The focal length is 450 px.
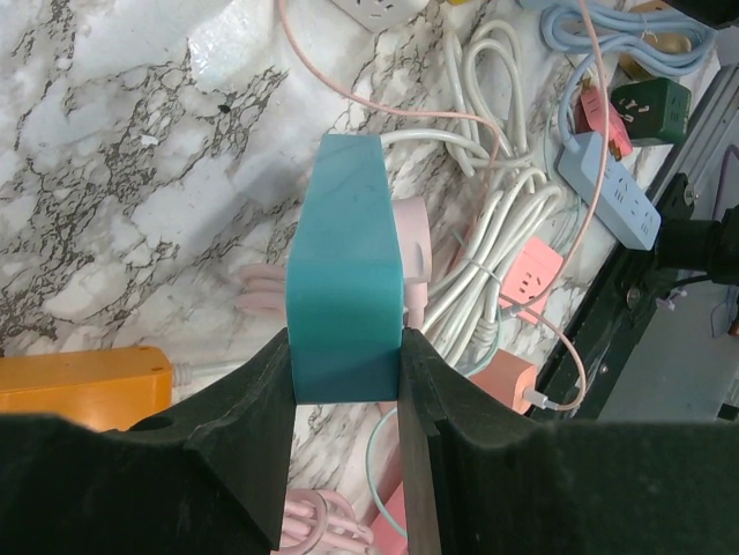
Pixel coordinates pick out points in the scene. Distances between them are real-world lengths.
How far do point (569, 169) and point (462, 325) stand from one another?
8.86 inches

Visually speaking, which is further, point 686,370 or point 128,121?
point 686,370

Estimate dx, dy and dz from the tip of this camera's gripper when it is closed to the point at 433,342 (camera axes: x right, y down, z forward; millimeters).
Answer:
(45, 19, 140)

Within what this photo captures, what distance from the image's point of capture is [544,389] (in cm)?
49.1

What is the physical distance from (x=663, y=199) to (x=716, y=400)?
0.470 m

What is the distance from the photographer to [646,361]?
62.0cm

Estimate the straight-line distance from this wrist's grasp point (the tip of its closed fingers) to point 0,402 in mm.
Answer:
145

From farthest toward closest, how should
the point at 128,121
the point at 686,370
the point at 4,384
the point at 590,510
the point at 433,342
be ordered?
the point at 686,370, the point at 433,342, the point at 128,121, the point at 4,384, the point at 590,510

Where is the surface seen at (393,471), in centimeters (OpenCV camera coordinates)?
(1.7, 15.6, 37.4)

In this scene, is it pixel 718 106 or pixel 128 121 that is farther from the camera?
pixel 718 106

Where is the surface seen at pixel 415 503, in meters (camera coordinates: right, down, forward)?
(0.009, 0.047, 0.096)

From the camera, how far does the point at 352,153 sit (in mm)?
207

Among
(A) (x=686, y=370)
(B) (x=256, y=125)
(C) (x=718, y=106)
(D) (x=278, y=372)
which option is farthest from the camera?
(A) (x=686, y=370)

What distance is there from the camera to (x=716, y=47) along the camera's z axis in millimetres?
630

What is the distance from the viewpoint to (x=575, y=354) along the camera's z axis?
1.483 feet

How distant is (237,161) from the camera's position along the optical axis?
0.265 m

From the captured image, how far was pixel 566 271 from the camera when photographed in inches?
18.85

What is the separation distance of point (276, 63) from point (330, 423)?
0.243 m

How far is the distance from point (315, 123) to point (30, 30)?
14.7 centimetres

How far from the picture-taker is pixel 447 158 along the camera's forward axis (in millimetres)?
359

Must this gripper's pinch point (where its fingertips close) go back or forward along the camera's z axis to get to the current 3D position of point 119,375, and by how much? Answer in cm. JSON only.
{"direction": "forward", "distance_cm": 5.7}

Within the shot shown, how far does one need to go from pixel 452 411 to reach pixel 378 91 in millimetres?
280

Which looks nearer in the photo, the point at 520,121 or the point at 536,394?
the point at 536,394

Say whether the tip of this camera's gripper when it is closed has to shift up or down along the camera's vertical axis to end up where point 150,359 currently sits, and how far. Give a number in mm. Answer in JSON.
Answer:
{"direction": "down", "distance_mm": 20}

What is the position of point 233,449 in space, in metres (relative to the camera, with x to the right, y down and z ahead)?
(-0.022, 0.026, 0.071)

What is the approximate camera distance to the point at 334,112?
296mm

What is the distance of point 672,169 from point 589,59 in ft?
0.938
